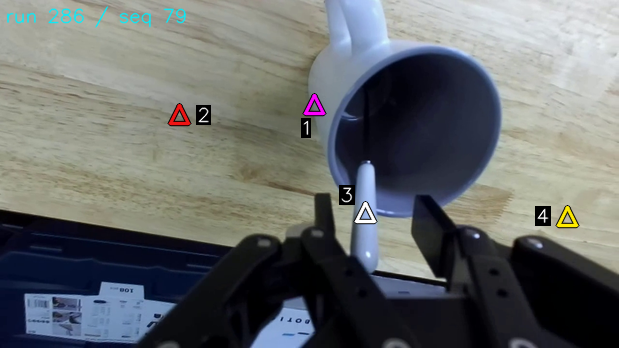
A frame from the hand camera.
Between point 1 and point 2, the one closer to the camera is point 1.
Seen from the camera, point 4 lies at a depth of thirty-eight centimetres.
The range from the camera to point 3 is sixteen centimetres.
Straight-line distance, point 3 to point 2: eighteen centimetres.
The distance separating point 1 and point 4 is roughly thirty-two centimetres.
